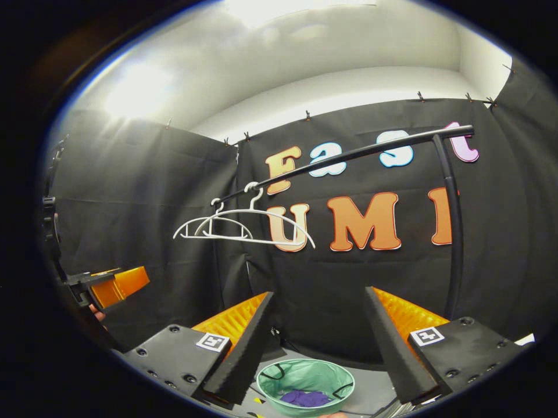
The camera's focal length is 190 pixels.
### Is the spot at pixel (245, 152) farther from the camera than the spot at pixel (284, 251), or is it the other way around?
The spot at pixel (245, 152) is the farther one.

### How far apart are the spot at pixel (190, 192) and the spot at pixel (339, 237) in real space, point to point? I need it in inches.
About 40.6 inches apart.

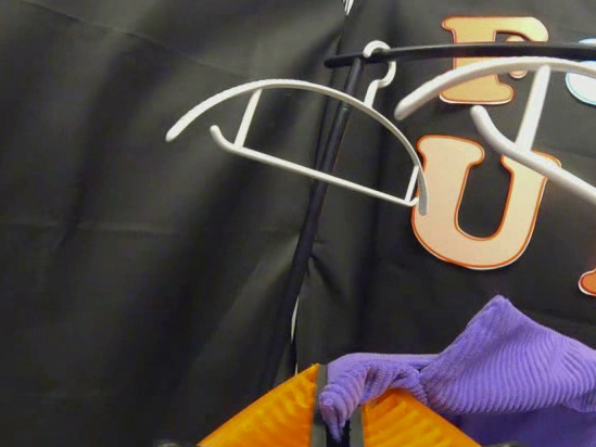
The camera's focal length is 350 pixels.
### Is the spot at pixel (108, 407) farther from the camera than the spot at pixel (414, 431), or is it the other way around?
The spot at pixel (108, 407) is the farther one.

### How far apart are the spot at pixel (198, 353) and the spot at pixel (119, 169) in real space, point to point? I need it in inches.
About 17.4 inches apart.

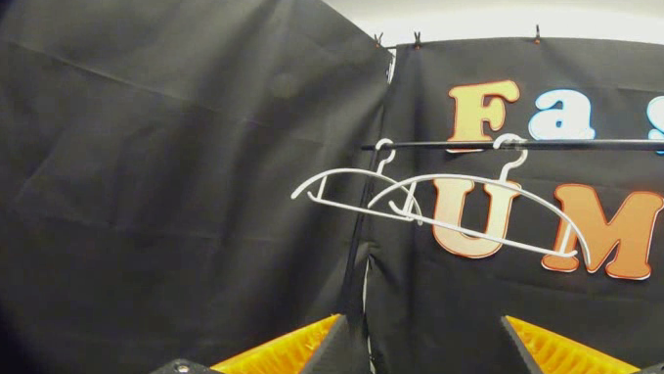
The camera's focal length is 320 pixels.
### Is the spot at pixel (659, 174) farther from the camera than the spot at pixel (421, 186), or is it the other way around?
The spot at pixel (421, 186) is the farther one.

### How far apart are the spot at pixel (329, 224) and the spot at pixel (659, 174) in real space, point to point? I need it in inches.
About 42.5 inches apart.

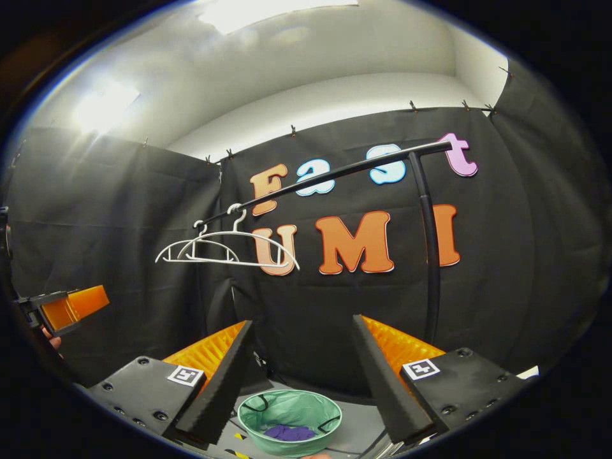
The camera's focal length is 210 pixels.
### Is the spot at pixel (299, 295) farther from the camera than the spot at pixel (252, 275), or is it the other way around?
The spot at pixel (252, 275) is the farther one.

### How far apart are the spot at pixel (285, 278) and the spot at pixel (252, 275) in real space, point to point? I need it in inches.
About 10.9 inches apart.

